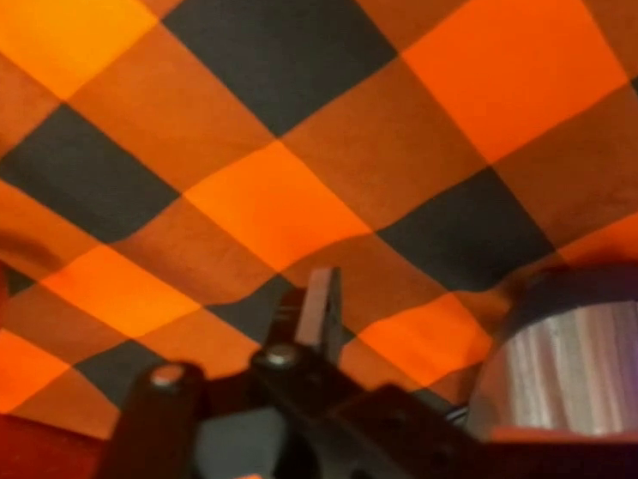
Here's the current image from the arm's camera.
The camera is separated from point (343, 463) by 95 millimetres.
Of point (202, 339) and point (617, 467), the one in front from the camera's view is point (617, 467).
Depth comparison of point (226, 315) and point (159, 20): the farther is point (226, 315).
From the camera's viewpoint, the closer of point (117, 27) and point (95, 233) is point (117, 27).
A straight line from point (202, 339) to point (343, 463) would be 157 millimetres long.
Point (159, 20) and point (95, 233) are 84 millimetres apart.
